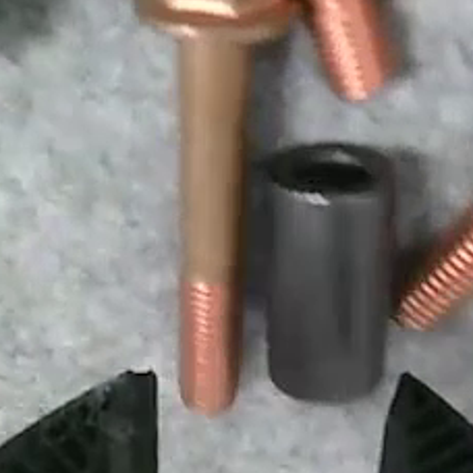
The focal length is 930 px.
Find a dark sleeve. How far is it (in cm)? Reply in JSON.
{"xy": [330, 270], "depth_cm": 12.7}
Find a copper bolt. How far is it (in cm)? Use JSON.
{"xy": [212, 187], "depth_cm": 12.7}
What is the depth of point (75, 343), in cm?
15.6
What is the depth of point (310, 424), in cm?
16.0
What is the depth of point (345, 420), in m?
0.159
